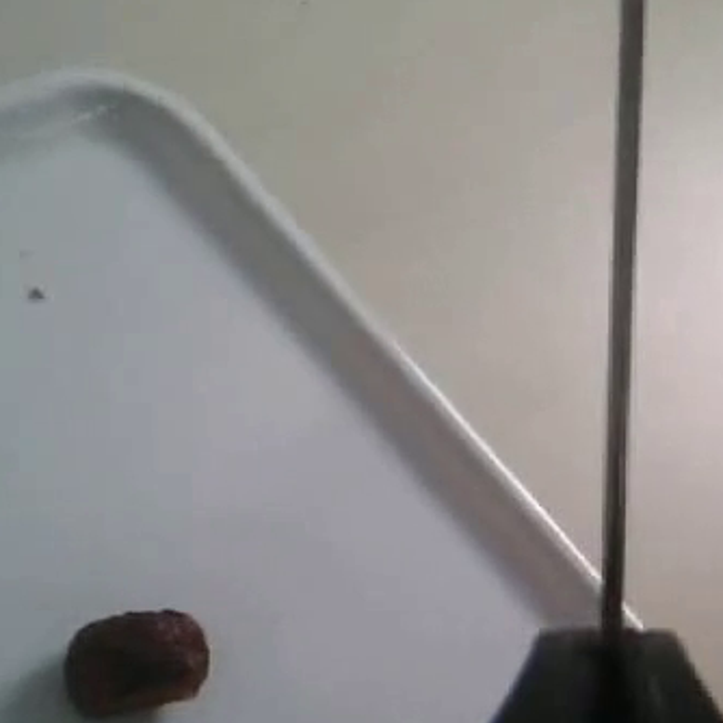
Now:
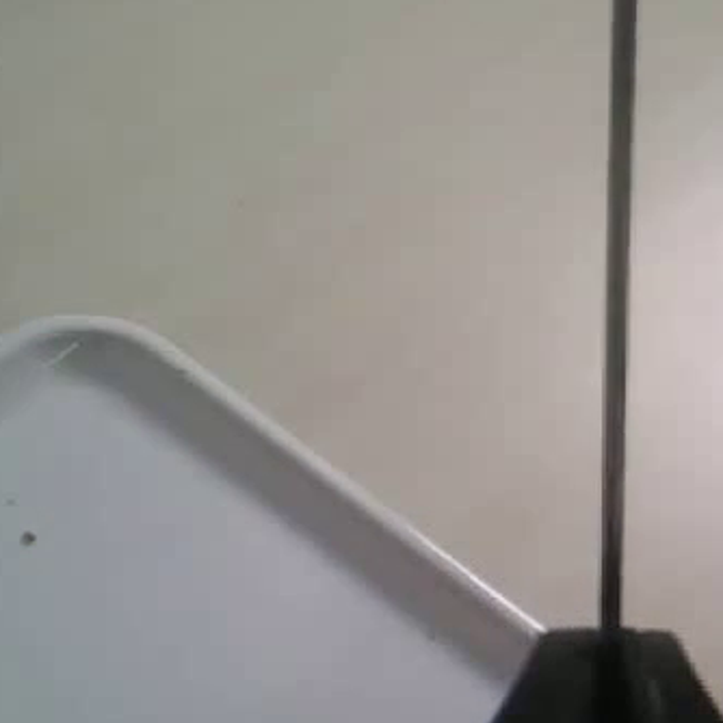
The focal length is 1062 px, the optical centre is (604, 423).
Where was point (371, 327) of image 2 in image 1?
[417, 164]
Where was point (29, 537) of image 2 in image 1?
[36, 295]
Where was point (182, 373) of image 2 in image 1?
[221, 163]
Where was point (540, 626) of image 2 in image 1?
[536, 505]
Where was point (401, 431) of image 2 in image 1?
[430, 277]
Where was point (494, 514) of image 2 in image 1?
[509, 382]
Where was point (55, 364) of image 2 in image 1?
[84, 121]
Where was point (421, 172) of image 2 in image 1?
[494, 15]
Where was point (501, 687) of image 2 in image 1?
[487, 553]
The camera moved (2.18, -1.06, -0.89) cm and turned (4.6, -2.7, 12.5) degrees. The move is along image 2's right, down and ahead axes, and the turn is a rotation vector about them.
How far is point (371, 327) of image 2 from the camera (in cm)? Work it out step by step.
Same point in image 1: (417, 164)
Lens distortion: small
With the camera's turn undone = (417, 164) rotated by (-4.6, 2.7, -12.5) degrees = (429, 294)
Parallax in x = 429 - 371 = 58 px
Pixels from centre = 429 - 604 = -175 px
Depth = (focal length * move right - pixels from centre * move ahead) / parallax = (1062 * 2.18 - (-175) * (-0.89)) / 58 = (2315.16 - 155.75) / 58 = 2159.41 / 58 = 37.2 cm
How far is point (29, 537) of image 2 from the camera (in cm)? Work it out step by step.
Same point in image 1: (36, 295)
Lens distortion: too large to triangulate
Estimated depth ≈ 28.6 cm
